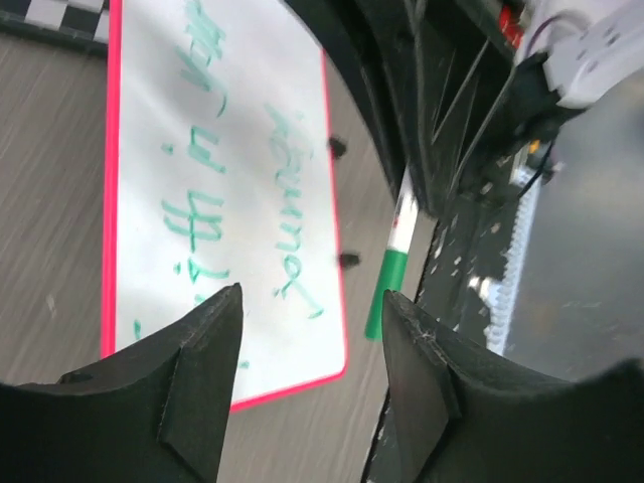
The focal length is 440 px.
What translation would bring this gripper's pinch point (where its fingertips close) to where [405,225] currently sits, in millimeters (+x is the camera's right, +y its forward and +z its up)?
(42, 51, 26)

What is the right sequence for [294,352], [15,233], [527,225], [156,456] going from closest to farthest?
[156,456] → [294,352] → [15,233] → [527,225]

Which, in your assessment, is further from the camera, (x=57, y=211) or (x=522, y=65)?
(x=522, y=65)

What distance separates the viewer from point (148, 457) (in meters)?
0.067

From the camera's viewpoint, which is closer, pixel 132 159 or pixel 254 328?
pixel 132 159

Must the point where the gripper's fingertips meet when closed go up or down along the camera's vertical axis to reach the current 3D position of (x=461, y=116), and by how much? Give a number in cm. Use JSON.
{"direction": "up", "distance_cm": 7.6}

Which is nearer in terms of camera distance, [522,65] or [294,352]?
[294,352]

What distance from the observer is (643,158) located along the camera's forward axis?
67.8 cm

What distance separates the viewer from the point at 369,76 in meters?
0.190

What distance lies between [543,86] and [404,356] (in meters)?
0.471

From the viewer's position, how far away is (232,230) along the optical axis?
338 millimetres

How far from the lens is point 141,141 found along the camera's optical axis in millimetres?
271

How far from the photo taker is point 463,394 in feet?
0.218

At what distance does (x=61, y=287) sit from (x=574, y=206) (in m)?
0.666

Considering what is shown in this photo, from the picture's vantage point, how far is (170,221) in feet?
0.925

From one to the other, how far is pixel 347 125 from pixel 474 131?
38.0 centimetres

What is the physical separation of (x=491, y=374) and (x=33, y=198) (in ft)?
1.703

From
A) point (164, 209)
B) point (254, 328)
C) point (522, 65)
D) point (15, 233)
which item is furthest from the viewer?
point (522, 65)

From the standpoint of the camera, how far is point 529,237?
596 millimetres

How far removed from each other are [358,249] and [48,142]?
373 millimetres

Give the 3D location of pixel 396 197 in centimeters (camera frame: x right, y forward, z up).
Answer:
(3.6, 21.1, 2.1)

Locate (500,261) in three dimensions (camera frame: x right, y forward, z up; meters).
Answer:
(0.236, 0.577, -0.026)

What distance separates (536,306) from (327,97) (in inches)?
15.20

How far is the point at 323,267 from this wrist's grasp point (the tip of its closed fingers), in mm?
315

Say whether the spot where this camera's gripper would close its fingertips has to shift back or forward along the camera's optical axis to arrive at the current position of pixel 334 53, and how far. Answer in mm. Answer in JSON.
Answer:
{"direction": "forward", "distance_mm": 43}

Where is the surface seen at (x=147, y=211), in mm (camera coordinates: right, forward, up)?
(-108, 267, 18)

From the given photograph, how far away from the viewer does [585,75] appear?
43.8 centimetres
